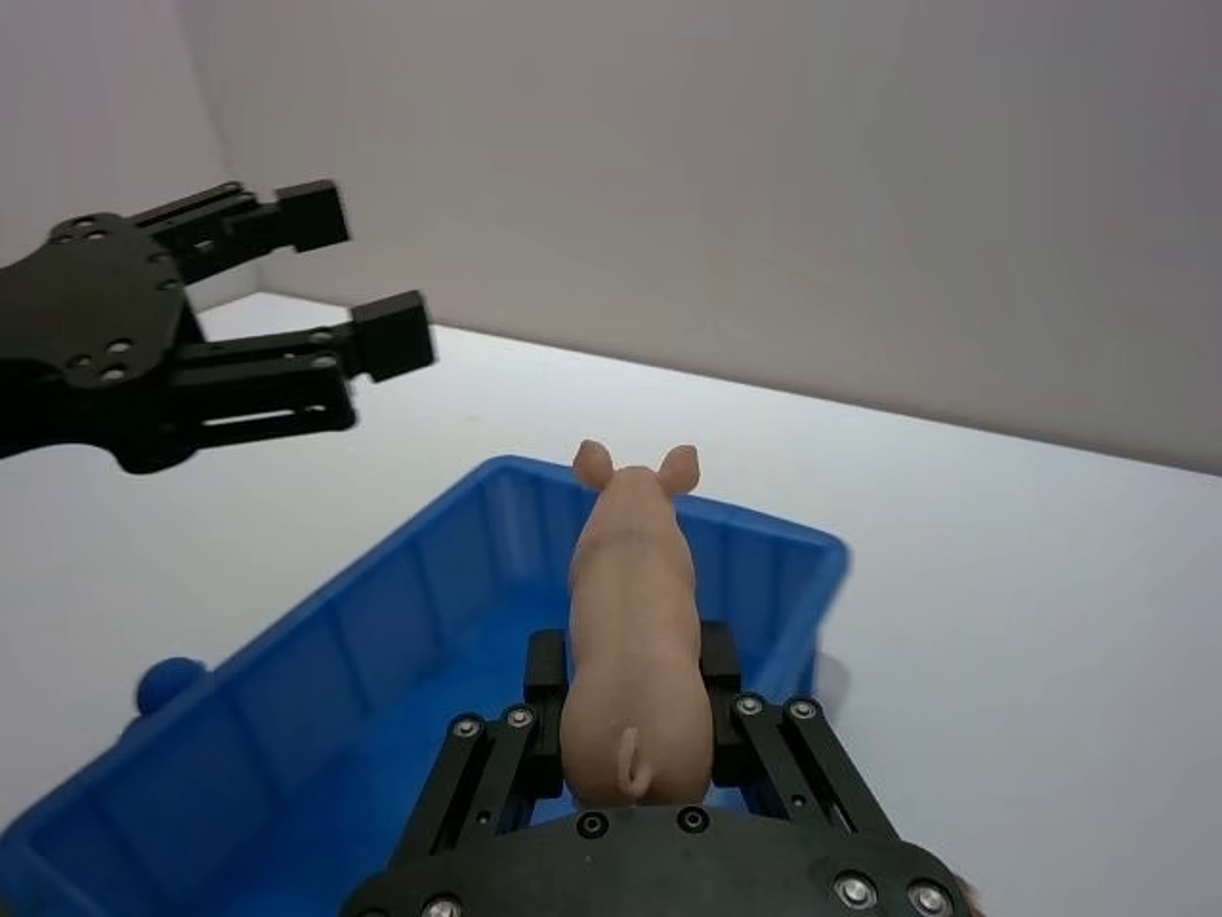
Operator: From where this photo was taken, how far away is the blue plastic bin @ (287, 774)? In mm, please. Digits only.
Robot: 288
